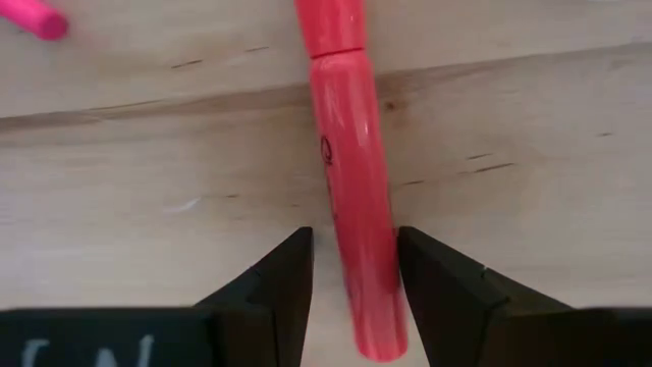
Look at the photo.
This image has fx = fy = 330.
Aiming the tool tip at the pink marker near (37, 18) without moving forward requires 4 inches left and 3 inches up.
The pink marker near (37, 18) is at a depth of 3 inches.
The red marker near (331, 18) is located 3 inches from the end effector's fingertips.
